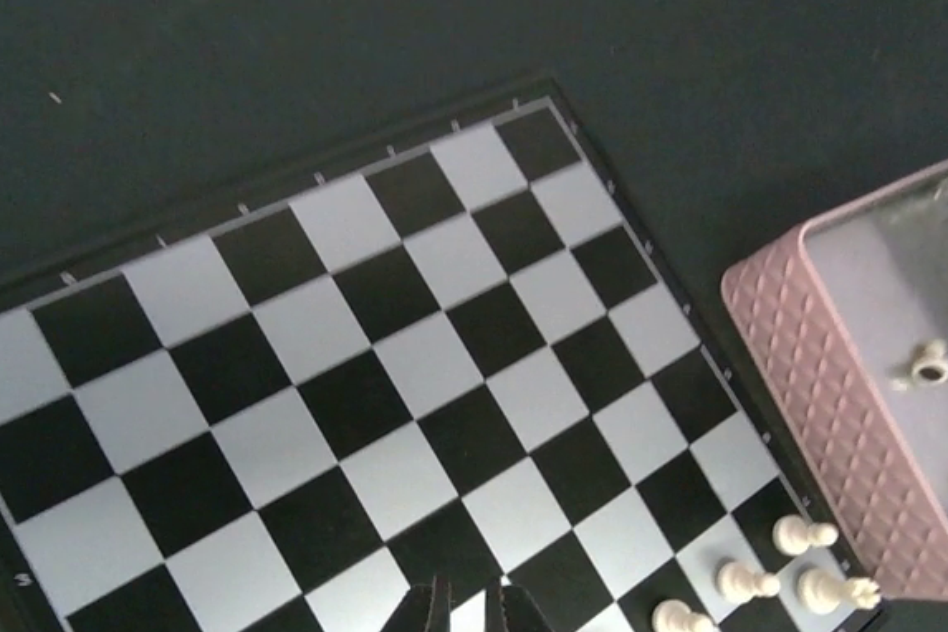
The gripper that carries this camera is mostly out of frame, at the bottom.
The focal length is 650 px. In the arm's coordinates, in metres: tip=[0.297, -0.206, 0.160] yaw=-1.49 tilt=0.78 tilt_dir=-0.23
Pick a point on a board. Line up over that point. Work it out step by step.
Board: pixel (409, 358)
Going straight down, the gripper lands at: (358, 598)
Offset right in the image ≈ 0.013 m
Offset up in the image ≈ 0.086 m
Image right, in the arm's axes = (cos(yaw), sin(yaw)) = (cos(-1.49), sin(-1.49)) = (0.081, -0.997)
Image up, in the arm's axes = (-sin(yaw), cos(yaw)) = (0.997, 0.081)
Move = offset right × image right + offset up × image up = 0.013 × (0.081, -0.997) + 0.086 × (0.997, 0.081) = (0.087, -0.006) m
Target = tip + move = (0.297, -0.206) + (0.087, -0.006) = (0.384, -0.212) m
Distance to move = √(0.087² + (-0.006)²) = 0.087 m
Lined up before the move (within 0.02 m)? 0.087 ≥ 0.02, so no
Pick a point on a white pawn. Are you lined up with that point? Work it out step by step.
White pawn: pixel (674, 622)
Going straight down, the gripper lands at: (358, 598)
Offset right in the image ≈ 0.114 m
Offset up in the image ≈ -0.007 m
Image right, in the arm's axes = (cos(yaw), sin(yaw)) = (cos(-1.49), sin(-1.49)) = (0.081, -0.997)
Image up, in the arm's axes = (-sin(yaw), cos(yaw)) = (0.997, 0.081)
Move = offset right × image right + offset up × image up = 0.114 × (0.081, -0.997) + (-0.007) × (0.997, 0.081) = (0.002, -0.114) m
Target = tip + move = (0.297, -0.206) + (0.002, -0.114) = (0.299, -0.320) m
Distance to move = √(0.002² + (-0.114)²) = 0.114 m
Lined up (within 0.02 m)? 0.114 ≥ 0.02, so no
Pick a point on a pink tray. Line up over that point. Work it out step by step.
Pink tray: pixel (895, 523)
Going straight down, the gripper lands at: (358, 598)
Offset right in the image ≈ 0.219 m
Offset up in the image ≈ 0.030 m
Image right, in the arm's axes = (cos(yaw), sin(yaw)) = (cos(-1.49), sin(-1.49)) = (0.081, -0.997)
Image up, in the arm's axes = (-sin(yaw), cos(yaw)) = (0.997, 0.081)
Move = offset right × image right + offset up × image up = 0.219 × (0.081, -0.997) + 0.030 × (0.997, 0.081) = (0.048, -0.216) m
Target = tip + move = (0.297, -0.206) + (0.048, -0.216) = (0.345, -0.422) m
Distance to move = √(0.048² + (-0.216)²) = 0.221 m
Lined up before the move (within 0.02 m)? 0.221 ≥ 0.02, so no
